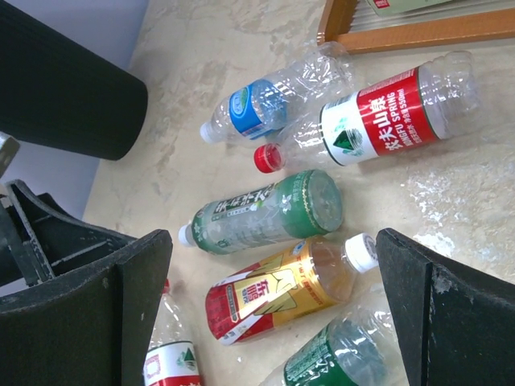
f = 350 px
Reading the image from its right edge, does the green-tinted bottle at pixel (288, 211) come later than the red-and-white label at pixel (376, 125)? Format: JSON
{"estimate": "yes"}
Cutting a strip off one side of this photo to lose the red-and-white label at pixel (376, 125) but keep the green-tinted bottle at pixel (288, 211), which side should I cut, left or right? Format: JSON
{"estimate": "right"}
